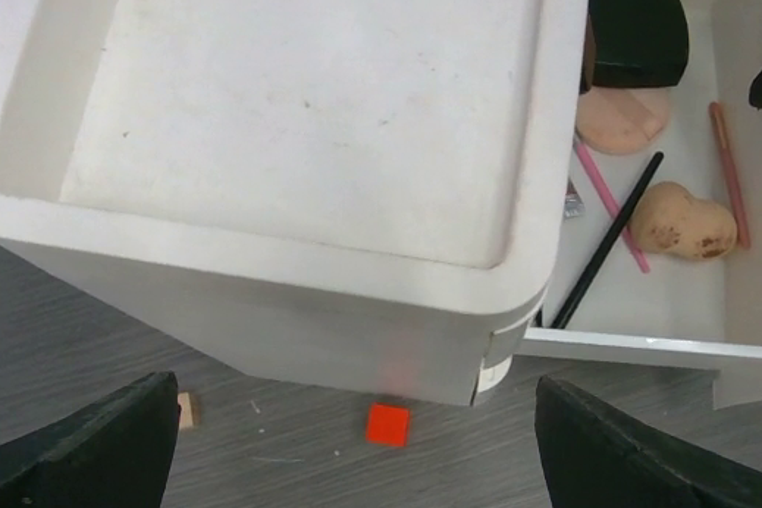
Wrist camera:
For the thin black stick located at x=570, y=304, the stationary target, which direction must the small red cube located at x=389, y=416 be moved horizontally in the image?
Right.
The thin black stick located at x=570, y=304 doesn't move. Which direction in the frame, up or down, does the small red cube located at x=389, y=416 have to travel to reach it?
Up.
